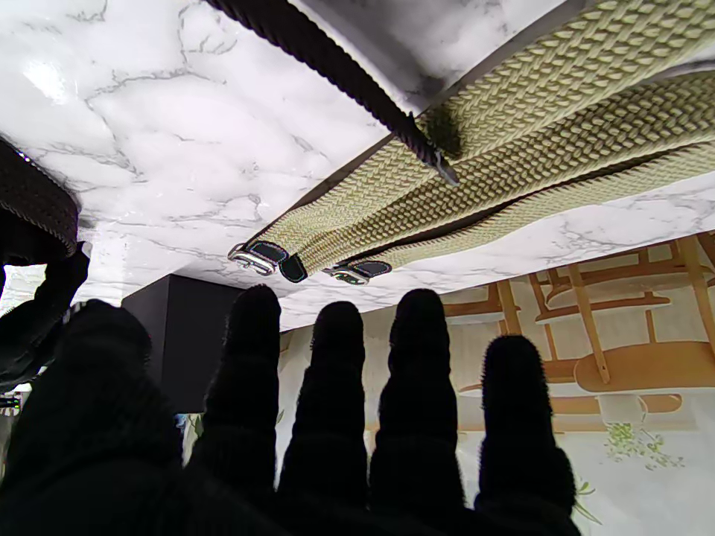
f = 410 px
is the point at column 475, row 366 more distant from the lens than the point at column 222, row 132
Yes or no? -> yes
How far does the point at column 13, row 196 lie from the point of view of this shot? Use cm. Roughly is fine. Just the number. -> 21
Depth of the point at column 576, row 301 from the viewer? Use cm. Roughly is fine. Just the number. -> 61
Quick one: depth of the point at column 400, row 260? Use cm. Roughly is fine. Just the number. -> 38
